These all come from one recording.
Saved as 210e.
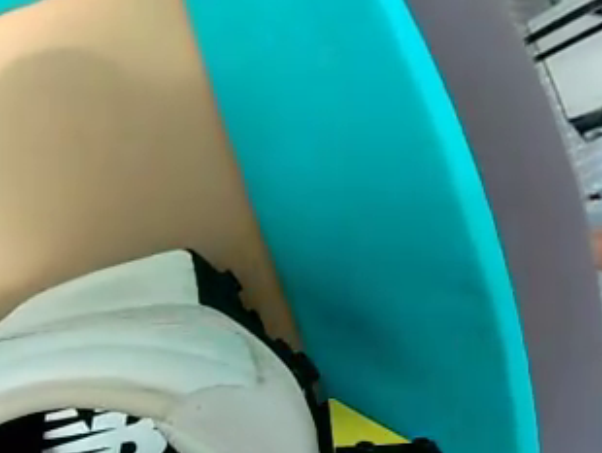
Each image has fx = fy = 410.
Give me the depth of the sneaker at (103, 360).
About 7.2 cm
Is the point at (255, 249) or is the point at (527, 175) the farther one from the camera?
The point at (527, 175)
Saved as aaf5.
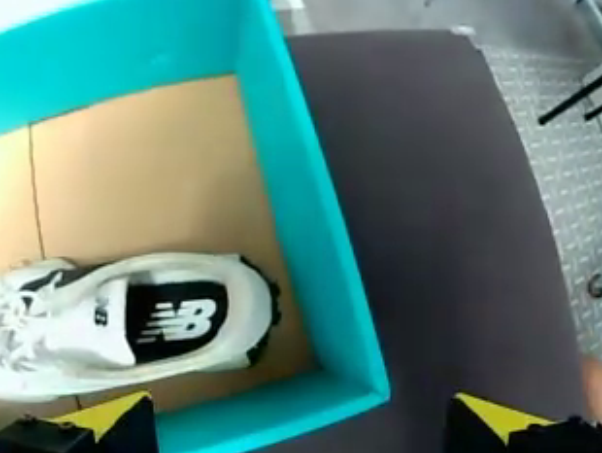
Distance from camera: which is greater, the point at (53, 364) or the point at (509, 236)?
The point at (509, 236)
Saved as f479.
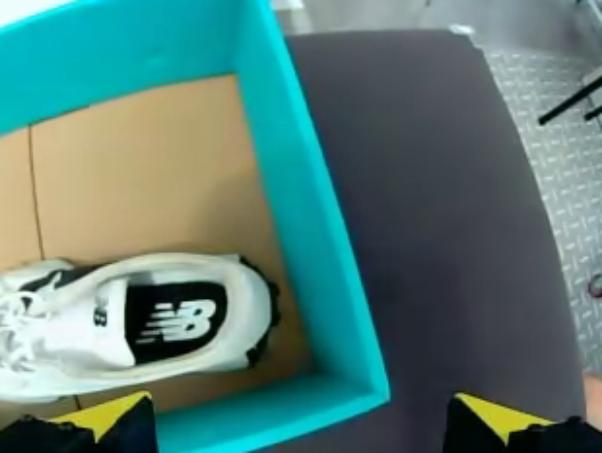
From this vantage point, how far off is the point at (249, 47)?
About 29.6 cm
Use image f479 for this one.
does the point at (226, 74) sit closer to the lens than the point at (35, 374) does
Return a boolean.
False
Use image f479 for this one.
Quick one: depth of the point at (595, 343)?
About 132.4 cm
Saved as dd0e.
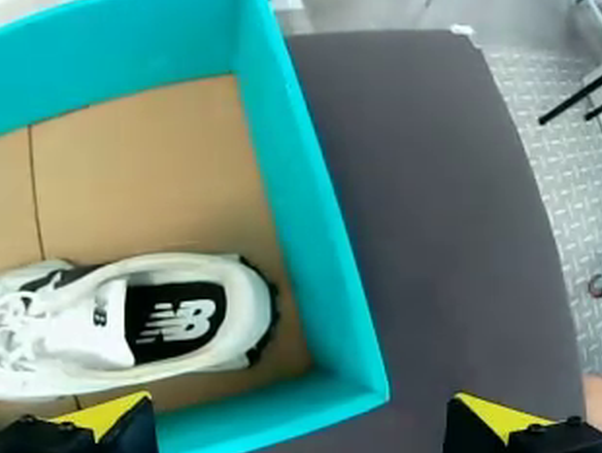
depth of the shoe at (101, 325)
About 21.6 cm
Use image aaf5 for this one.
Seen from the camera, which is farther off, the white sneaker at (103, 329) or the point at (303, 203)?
The point at (303, 203)
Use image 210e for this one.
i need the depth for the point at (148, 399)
About 6.8 cm
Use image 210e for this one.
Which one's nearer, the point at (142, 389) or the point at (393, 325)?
The point at (142, 389)
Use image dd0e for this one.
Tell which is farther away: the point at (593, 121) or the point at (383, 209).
The point at (593, 121)
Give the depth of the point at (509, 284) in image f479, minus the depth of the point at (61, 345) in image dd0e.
18.1 cm
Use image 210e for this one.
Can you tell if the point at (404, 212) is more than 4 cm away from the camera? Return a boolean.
True
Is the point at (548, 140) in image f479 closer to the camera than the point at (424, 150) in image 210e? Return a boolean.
False
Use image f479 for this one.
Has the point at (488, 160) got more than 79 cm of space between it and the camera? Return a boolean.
False
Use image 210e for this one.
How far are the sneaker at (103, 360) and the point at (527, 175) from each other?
About 33.5 cm
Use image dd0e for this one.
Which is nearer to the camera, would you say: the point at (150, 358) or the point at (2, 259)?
The point at (150, 358)
